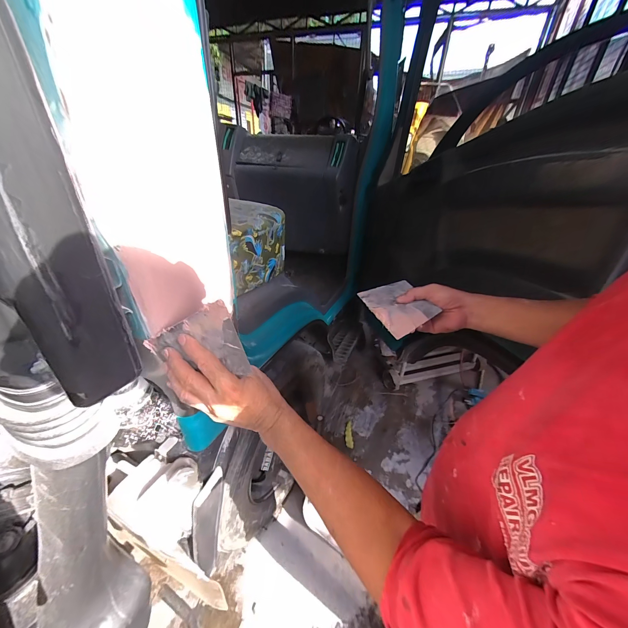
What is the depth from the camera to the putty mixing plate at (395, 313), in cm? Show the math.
Opposite edges: (357, 295), (441, 310)
Physical size across the view ≈ 15.7 cm
Size in the image = √((441 - 357)² + (310 - 295)²) = 85 px
Focal length ≈ 280 px
Distance from the camera = focal length · physical size / size in the image = 280 · 15.7 / 85 = 51.7 cm
